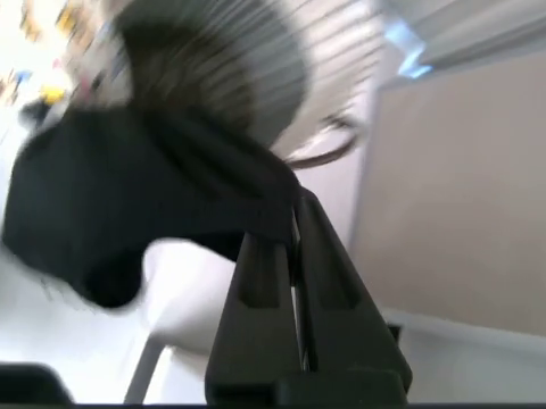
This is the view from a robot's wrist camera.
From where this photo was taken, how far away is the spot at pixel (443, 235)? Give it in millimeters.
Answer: 1007 mm
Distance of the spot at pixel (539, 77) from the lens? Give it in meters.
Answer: 0.986 m
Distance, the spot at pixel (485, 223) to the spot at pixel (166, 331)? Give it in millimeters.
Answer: 819 mm
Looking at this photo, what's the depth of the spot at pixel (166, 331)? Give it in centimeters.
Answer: 82.7 cm
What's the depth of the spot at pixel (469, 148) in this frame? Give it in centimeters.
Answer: 104.7 cm
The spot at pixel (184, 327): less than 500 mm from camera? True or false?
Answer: false
